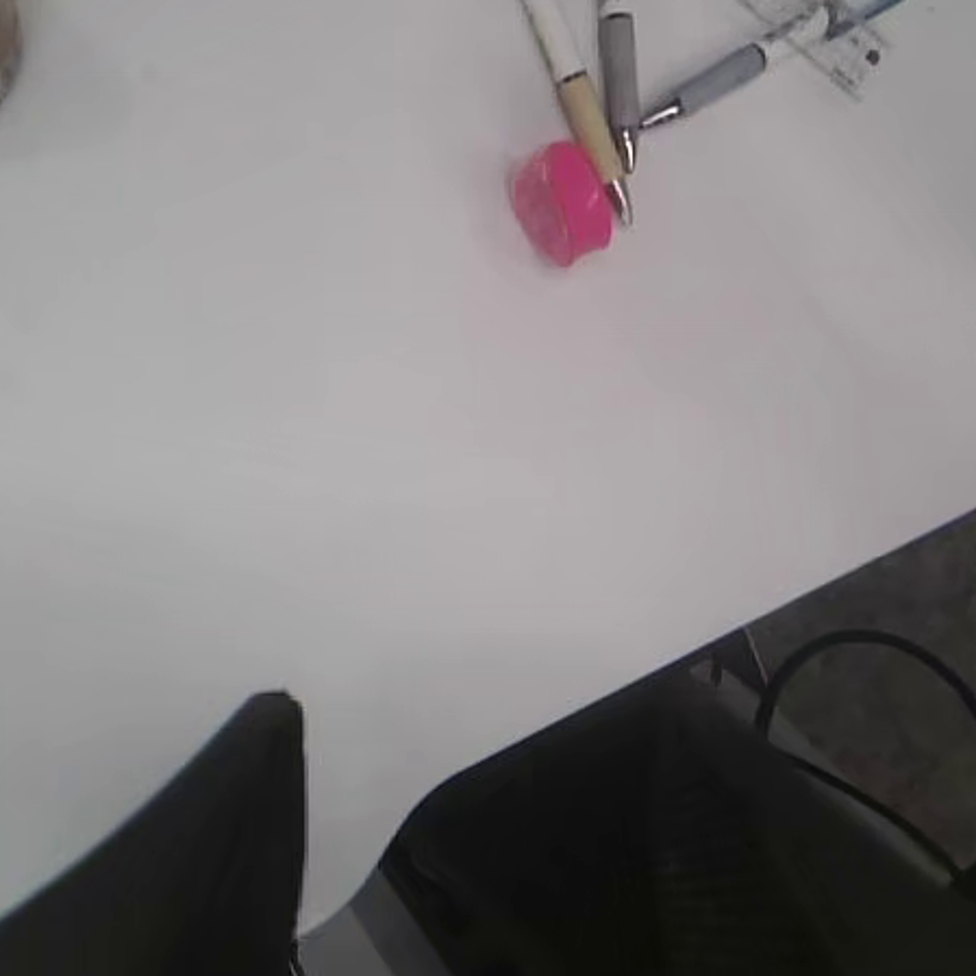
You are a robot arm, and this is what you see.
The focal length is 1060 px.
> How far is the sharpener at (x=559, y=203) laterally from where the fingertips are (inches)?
Right by 1.0 inches.
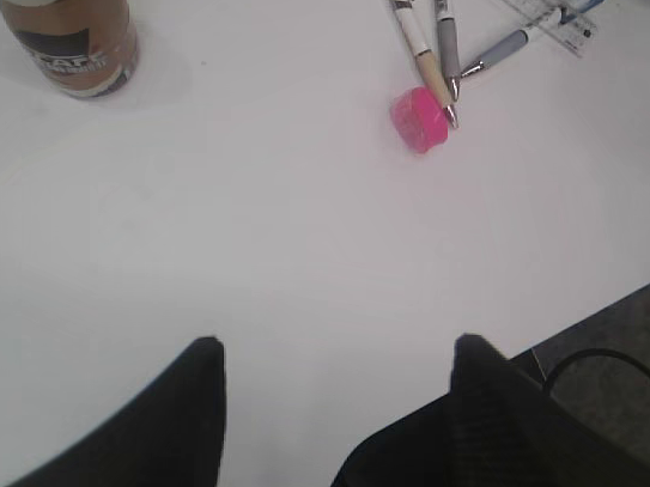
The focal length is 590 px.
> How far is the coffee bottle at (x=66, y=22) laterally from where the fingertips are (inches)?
Left by 4.8 inches.
